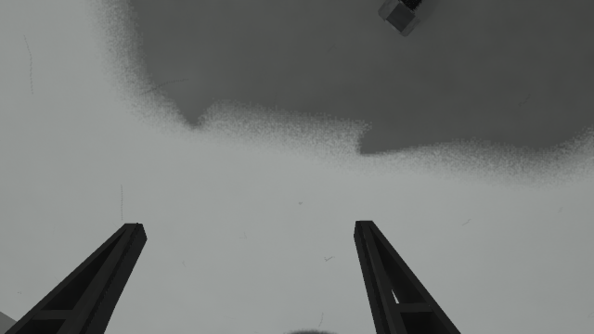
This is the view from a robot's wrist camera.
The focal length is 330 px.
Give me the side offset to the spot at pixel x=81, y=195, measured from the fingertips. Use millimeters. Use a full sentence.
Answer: The side offset from the fingertips to the spot at pixel x=81, y=195 works out to 89 mm left.
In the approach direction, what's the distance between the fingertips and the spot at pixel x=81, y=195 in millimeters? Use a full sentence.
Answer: Measured along the approach axis, the fingertips are short of the spot at pixel x=81, y=195 by 61 mm.
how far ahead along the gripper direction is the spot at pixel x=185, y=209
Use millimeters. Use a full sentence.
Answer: In the gripper's forward direction, the gap from the tips to the spot at pixel x=185, y=209 measures 48 mm.
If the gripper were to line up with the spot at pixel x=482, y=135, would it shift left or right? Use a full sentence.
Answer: In the photo, the spot at pixel x=482, y=135 is found to the right of the gripper.
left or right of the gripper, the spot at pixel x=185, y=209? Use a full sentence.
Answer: The lateral correction needed for the spot at pixel x=185, y=209 is to the left.
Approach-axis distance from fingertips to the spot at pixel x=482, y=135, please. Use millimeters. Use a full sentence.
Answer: Depth-wise, along the approach, the spot at pixel x=482, y=135 lies in front of the fingers by 25 mm.
